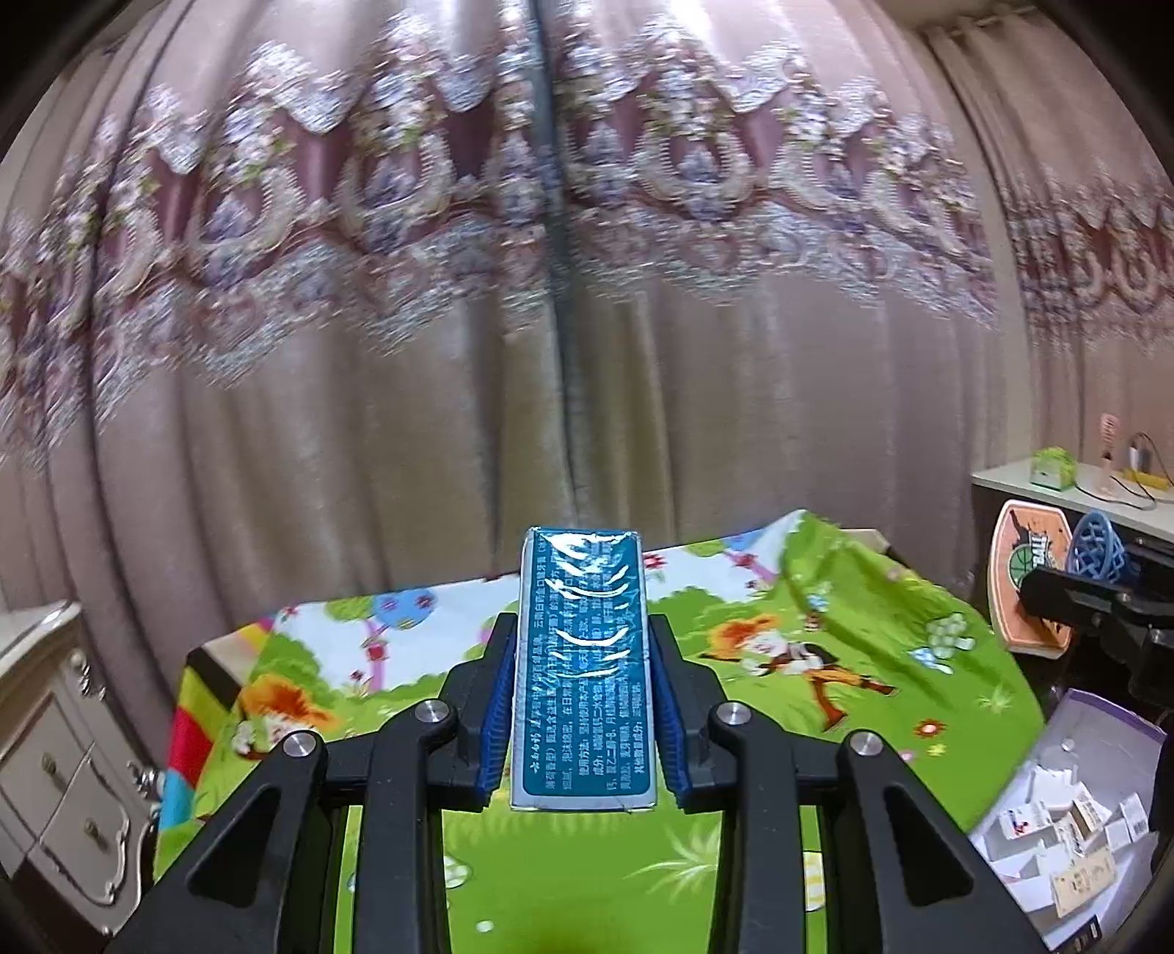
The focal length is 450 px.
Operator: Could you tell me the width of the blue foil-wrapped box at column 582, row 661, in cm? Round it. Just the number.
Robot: 3
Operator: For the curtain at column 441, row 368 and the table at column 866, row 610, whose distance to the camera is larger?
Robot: curtain
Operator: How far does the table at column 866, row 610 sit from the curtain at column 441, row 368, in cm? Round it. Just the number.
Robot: 66
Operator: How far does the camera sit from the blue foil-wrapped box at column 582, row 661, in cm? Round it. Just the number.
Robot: 10
